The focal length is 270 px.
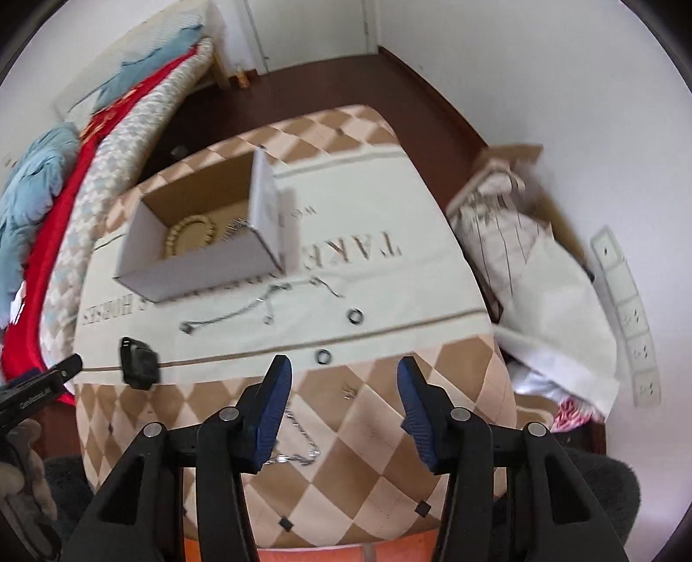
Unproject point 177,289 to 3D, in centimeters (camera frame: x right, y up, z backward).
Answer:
(-18.5, -0.8, -25.5)

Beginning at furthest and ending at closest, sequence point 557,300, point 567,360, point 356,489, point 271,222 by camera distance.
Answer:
point 557,300 → point 567,360 → point 271,222 → point 356,489

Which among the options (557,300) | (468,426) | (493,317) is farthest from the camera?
(493,317)

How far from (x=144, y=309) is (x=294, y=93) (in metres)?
1.544

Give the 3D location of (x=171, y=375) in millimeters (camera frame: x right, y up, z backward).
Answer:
(-184, -98, -226)

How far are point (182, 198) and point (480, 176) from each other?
607 mm

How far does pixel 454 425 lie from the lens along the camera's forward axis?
6.5cm

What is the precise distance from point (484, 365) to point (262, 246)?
22.0 centimetres

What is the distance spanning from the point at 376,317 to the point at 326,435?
11.1 centimetres

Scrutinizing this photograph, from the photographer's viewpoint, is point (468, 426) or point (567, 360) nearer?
point (468, 426)

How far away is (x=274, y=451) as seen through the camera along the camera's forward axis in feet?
0.628

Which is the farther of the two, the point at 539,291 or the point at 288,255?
the point at 539,291

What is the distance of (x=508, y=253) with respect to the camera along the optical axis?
0.506 metres

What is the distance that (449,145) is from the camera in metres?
0.971

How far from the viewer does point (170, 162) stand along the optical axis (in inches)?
45.34

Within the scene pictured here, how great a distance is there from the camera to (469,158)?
0.932 meters

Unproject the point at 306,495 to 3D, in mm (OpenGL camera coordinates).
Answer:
(-33, -180, -171)

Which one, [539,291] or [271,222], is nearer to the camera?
[271,222]

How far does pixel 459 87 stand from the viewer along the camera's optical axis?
0.856 metres

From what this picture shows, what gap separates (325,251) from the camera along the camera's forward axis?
0.267m

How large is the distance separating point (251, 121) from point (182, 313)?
1.335m

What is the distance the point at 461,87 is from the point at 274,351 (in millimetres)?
1211

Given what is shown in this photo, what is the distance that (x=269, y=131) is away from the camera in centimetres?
37.8
